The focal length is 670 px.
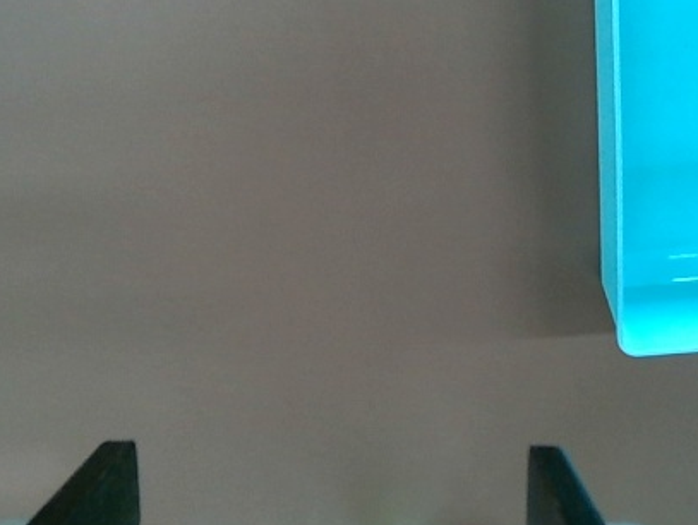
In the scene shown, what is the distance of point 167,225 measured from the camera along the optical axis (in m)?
0.612

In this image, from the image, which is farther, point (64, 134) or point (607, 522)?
point (607, 522)

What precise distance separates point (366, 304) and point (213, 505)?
0.952 feet

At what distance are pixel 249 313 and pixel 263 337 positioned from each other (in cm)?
2.7

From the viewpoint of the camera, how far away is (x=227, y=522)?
0.730m

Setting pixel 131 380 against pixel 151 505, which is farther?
pixel 151 505

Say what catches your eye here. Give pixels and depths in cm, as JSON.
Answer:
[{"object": "bin", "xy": [611, 148], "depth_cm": 46.6}]

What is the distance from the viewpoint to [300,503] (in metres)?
0.708

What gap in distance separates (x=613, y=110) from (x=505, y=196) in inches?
5.36

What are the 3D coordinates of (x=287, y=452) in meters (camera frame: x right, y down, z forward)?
(-0.061, 0.190, 0.686)

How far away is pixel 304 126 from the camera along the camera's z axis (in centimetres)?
56.1

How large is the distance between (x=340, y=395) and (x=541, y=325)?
203 millimetres

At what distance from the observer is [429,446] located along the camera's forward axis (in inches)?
26.03

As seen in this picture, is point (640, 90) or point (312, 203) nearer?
point (640, 90)

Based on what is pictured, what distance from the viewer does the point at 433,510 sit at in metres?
0.689

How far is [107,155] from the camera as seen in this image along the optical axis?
1.952 ft

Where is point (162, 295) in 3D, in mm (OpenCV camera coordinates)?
(-176, 31, 640)

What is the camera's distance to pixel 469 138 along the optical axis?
546 millimetres
